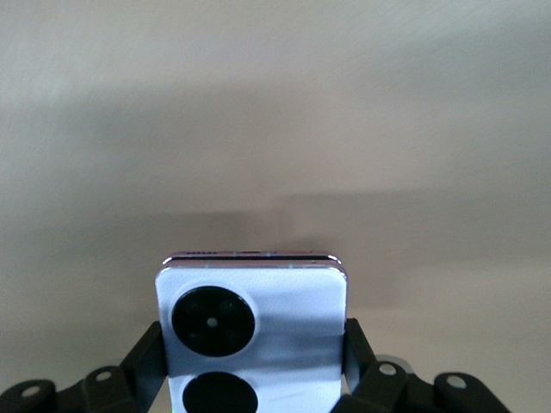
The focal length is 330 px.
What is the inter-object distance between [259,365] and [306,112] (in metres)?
0.132

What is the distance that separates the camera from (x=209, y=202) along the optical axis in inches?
8.35

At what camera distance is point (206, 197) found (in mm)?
211

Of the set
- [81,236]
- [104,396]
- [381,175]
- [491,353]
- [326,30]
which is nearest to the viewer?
[104,396]

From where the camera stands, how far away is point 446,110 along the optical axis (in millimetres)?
185

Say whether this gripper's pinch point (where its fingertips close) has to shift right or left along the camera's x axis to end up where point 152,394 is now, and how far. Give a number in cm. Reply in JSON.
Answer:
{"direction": "left", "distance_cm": 3.8}

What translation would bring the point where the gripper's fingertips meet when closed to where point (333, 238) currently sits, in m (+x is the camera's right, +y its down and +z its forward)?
(0.048, -0.039, 0.056)

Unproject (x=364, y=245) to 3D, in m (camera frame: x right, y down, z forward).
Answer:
(0.058, 0.025, 0.221)

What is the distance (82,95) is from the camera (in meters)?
0.189

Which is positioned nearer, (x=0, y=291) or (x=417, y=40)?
(x=417, y=40)

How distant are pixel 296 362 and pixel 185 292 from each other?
0.178 ft

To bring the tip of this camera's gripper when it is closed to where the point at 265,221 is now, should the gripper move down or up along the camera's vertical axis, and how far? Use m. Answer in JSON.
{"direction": "up", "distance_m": 0.051}

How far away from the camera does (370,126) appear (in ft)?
0.623

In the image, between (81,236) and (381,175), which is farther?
(81,236)

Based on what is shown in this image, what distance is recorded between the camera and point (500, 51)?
0.565 ft

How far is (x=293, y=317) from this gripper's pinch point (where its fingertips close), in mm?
40

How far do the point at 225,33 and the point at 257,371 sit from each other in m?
0.165

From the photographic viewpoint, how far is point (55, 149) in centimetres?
20.2

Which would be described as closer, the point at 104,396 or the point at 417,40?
the point at 104,396

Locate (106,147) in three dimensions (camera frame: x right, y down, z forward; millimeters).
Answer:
(-104, -37, 201)

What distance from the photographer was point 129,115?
193 millimetres

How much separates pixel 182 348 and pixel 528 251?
0.730ft

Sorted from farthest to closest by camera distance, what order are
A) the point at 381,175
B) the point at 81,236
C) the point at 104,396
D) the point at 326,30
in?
the point at 81,236, the point at 381,175, the point at 326,30, the point at 104,396

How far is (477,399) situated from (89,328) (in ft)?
0.862

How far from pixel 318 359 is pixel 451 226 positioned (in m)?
0.132

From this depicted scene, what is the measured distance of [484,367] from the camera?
0.261 meters

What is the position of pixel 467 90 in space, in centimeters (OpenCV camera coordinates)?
(10.4, -6.4, 18.0)
